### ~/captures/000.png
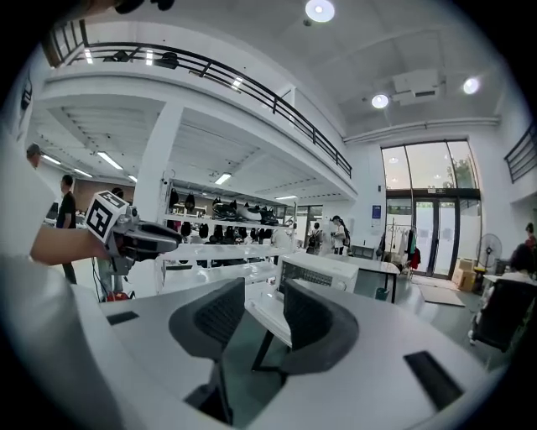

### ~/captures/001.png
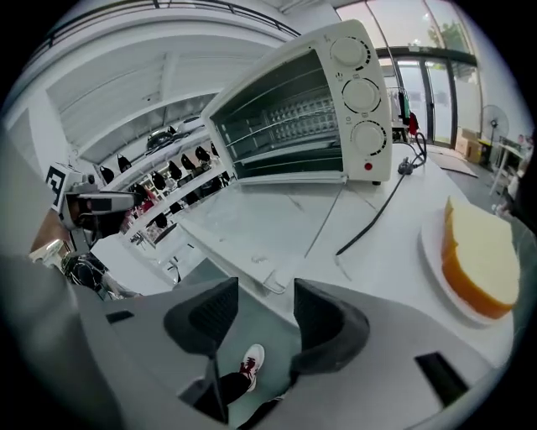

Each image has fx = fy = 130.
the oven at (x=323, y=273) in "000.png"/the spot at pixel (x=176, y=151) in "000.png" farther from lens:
the spot at pixel (x=176, y=151) in "000.png"
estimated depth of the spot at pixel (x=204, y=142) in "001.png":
1.48 meters
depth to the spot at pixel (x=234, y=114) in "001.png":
0.31 meters
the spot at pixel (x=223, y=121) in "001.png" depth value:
0.32 meters
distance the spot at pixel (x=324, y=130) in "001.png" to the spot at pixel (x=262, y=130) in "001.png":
0.23 meters
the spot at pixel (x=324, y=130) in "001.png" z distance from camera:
0.34 meters
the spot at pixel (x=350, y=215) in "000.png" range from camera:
4.03 meters
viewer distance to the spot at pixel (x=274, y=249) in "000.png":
2.19 meters
